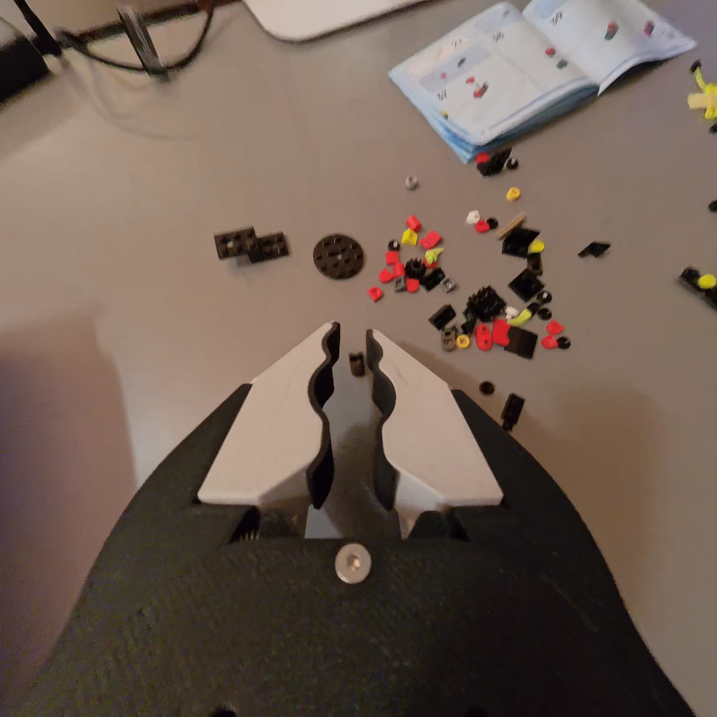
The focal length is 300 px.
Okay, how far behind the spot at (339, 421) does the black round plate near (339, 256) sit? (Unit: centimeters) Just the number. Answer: 2.5
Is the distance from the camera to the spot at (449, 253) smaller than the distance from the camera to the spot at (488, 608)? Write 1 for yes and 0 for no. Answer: 0
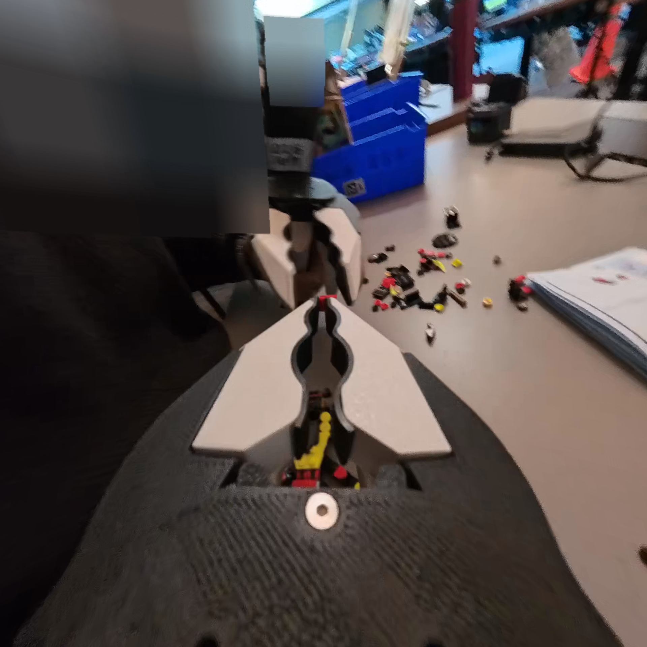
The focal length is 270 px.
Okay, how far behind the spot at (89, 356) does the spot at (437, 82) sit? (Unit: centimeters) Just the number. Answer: 308.1
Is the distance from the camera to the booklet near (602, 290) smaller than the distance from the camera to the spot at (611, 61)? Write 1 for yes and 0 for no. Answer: 1
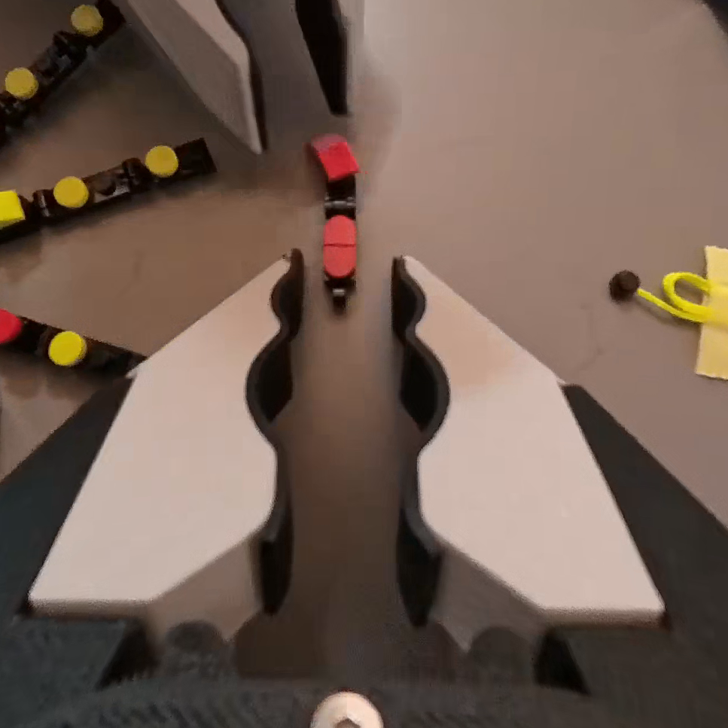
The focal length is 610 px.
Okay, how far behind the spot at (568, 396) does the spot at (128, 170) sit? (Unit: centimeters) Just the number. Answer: 5.7
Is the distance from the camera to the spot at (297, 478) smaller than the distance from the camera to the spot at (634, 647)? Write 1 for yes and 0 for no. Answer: 0
